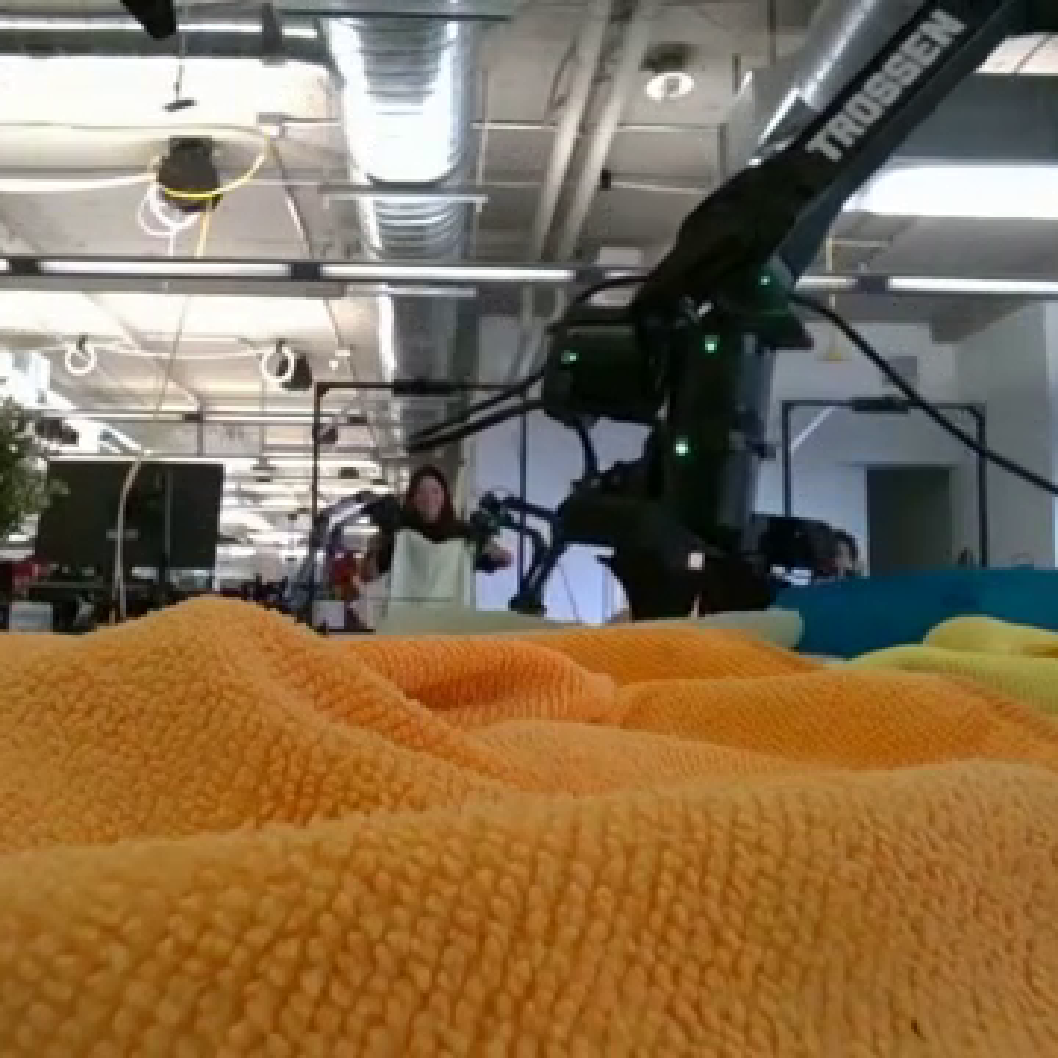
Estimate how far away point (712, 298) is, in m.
0.55
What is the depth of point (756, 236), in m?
0.53
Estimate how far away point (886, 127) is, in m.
0.51
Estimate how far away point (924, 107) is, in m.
0.52
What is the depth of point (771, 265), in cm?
53.5
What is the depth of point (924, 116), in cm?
52.5
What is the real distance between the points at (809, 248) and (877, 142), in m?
0.06
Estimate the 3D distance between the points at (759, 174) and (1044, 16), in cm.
16.4
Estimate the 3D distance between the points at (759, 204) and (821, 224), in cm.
4.5
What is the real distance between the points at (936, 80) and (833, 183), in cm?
6.8
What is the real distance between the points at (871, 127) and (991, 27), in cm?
7.2
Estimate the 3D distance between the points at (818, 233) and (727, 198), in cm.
5.9
